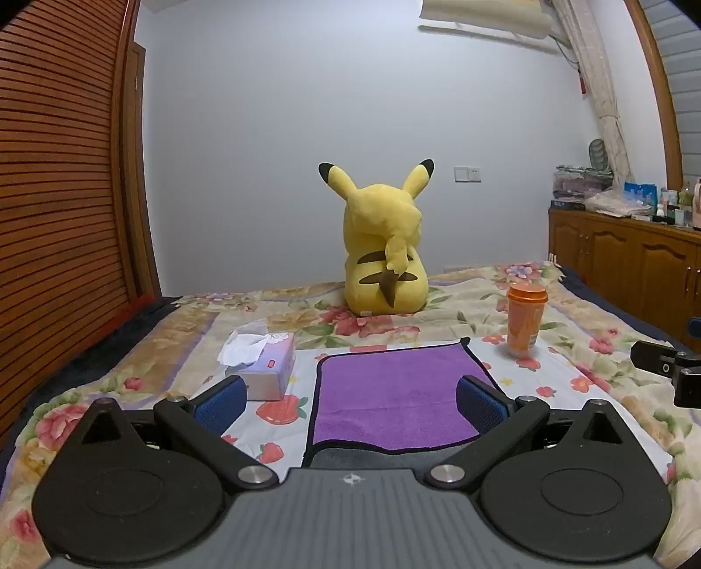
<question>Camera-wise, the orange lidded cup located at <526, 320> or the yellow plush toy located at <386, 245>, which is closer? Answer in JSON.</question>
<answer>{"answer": "orange lidded cup"}</answer>
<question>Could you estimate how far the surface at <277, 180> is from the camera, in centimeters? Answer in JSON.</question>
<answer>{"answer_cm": 176.1}</answer>
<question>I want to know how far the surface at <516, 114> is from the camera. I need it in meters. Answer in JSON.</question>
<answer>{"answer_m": 1.662}</answer>
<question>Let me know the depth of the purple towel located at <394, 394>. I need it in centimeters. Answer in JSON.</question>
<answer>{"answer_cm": 50.3}</answer>
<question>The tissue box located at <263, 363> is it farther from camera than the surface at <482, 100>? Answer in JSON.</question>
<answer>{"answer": false}</answer>
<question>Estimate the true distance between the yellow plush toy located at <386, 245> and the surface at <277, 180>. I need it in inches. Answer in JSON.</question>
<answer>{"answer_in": 46.5}</answer>
